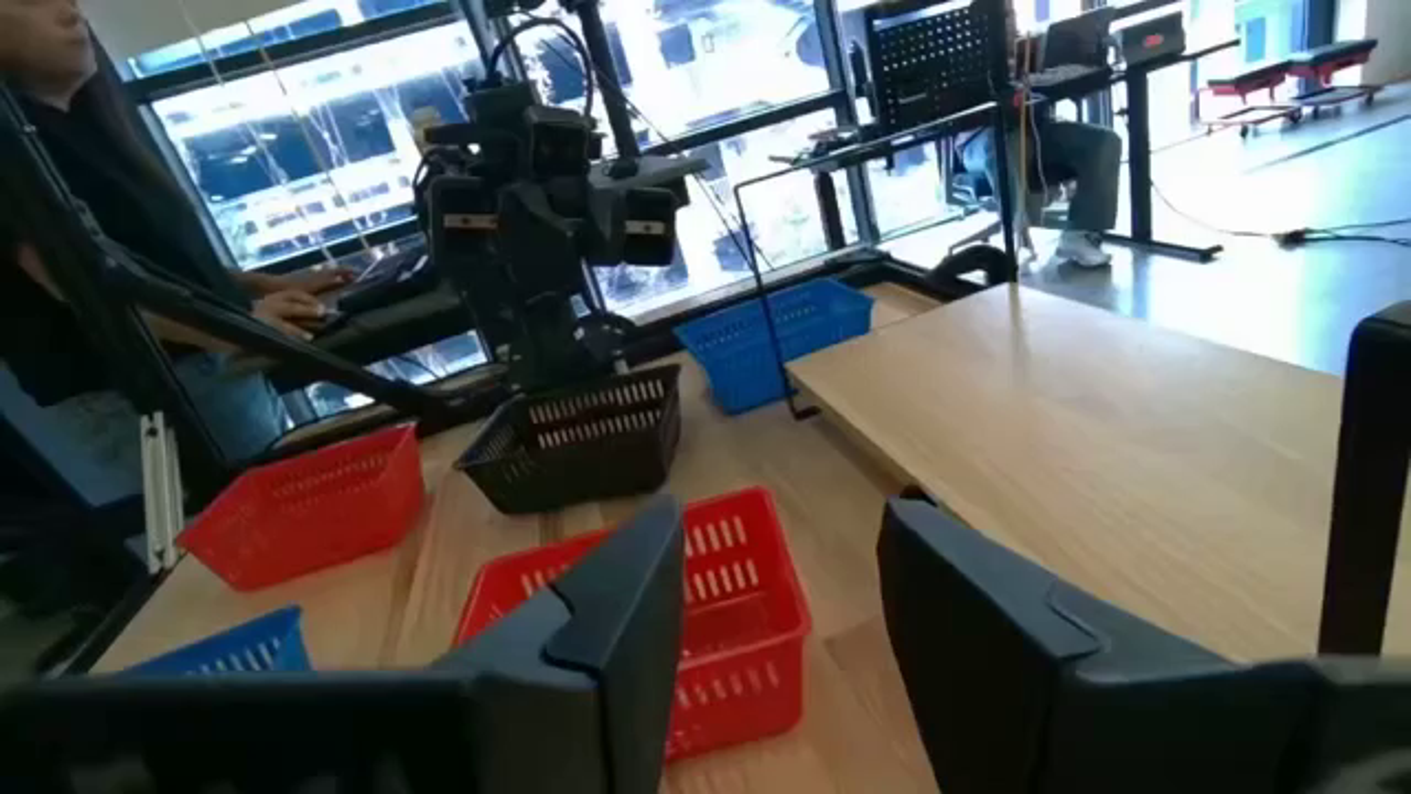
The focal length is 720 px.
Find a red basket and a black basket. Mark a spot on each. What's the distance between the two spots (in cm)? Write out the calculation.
Red basket: pixel (316, 508), depth ~ 51.1 cm
Black basket: pixel (576, 444), depth ~ 49.4 cm
Gap in the image plane ~ 19.7 cm
Depth gap = 51.1 - 49.4 = 1.7 cm
Total distance = sqrt(gap in the image plane**2 + depth gap**2) = sqrt(19.7**2 + 1.7**2) = 19.8 cm
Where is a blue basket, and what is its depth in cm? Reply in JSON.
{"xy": [821, 309], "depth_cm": 61.7}
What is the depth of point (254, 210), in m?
3.268
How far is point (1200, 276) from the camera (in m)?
2.836
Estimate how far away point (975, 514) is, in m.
0.318
